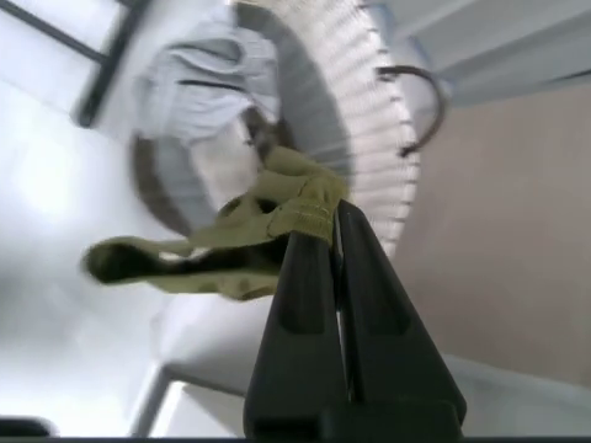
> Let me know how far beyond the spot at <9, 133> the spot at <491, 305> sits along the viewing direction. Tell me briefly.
27.5 centimetres.
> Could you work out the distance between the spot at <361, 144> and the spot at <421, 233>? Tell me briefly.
Somewhere around 56.5 centimetres.
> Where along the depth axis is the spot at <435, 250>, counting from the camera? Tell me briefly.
115.6 centimetres or so.
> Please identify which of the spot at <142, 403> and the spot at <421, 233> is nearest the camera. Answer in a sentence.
The nearer one is the spot at <142, 403>.
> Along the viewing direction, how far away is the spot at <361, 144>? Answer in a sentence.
Its depth is about 73.7 centimetres.
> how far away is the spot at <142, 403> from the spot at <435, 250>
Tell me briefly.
Roughly 84.9 centimetres.
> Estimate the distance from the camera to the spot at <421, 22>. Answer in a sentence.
That's 123.0 centimetres.
